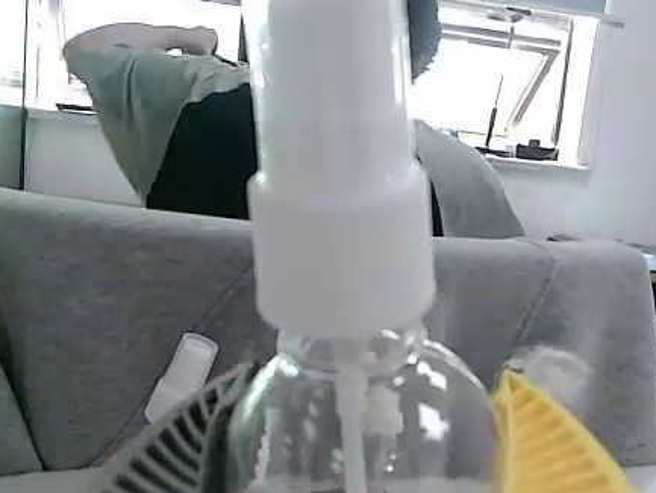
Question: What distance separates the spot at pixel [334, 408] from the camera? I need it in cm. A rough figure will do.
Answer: Somewhere near 12 cm.

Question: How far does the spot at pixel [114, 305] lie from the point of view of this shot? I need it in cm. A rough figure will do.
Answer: It's roughly 49 cm from the lens.

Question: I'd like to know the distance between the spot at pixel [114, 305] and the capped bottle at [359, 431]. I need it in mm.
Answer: It comes to 405 mm.

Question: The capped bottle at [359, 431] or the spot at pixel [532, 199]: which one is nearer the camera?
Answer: The capped bottle at [359, 431], I think.

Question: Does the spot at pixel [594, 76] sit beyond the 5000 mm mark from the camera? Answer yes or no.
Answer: No

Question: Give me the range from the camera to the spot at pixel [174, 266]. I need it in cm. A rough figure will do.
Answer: Looks like 50 cm.

